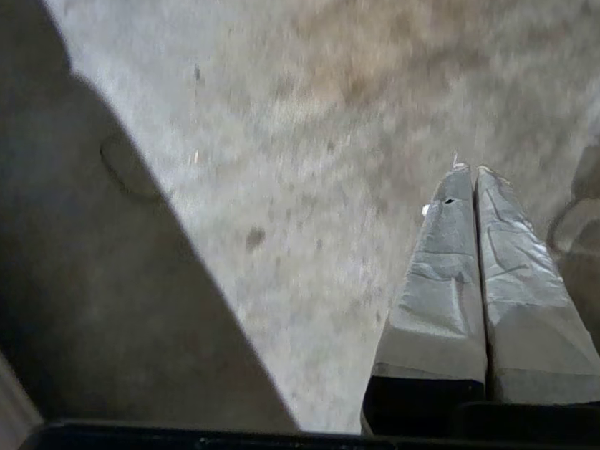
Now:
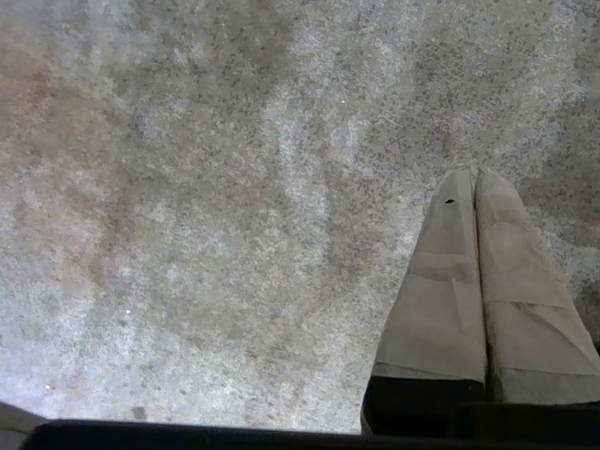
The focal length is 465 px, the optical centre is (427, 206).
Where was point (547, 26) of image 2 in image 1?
[582, 141]
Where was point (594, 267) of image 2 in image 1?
out of view
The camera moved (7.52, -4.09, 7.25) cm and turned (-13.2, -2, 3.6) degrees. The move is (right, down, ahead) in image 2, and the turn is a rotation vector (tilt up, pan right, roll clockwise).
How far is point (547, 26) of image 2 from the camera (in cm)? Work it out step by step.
In image 1: (582, 141)
Lens distortion: small
Without the rotation = (582, 141) rotated by (13.2, 2, -3.6) degrees = (603, 13)
Shift in x = 603 - 547 = 56 px
Pixels from centre = 603 - 427 = 176 px
Depth = (focal length * move right - pixels from centre * move ahead) / shift = (465 * 7.52 - 176 * 7.25) / 56 = (3496.8 - 1276) / 56 = 2220.8 / 56 = 39.7 cm
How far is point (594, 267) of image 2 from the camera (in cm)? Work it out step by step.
In image 1: out of view, so can't triangulate
Depth ≈ 48.2 cm
